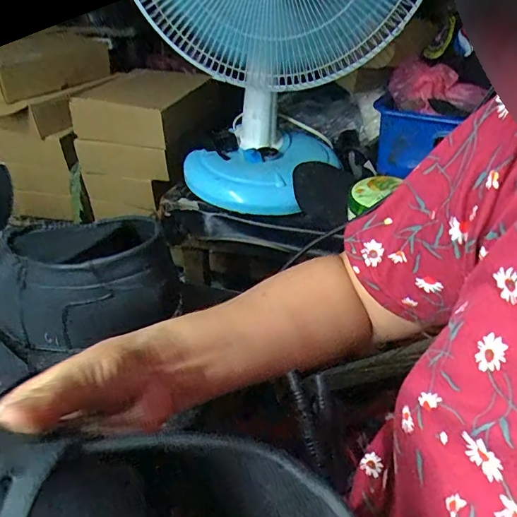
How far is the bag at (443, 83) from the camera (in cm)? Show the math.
Opposite edges: (389, 79), (484, 98)
Actual span ≈ 15.9 cm
Span in pixels = sqrt((484 - 389)^2 + (98 - 79)^2) = 97 px
Focal length ≈ 440 px
Depth = focal length * actual span / span in pixels = 440 * 15.9 / 97 = 72.1 cm
